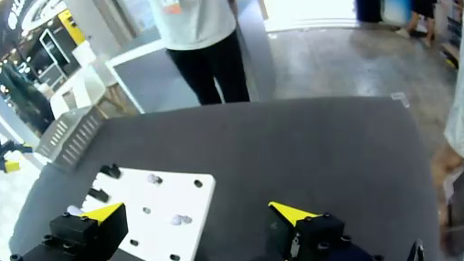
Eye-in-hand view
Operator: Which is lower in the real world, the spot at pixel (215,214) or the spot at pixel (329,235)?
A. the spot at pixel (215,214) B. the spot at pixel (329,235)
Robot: A.
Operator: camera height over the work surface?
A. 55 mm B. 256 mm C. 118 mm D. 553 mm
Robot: B.
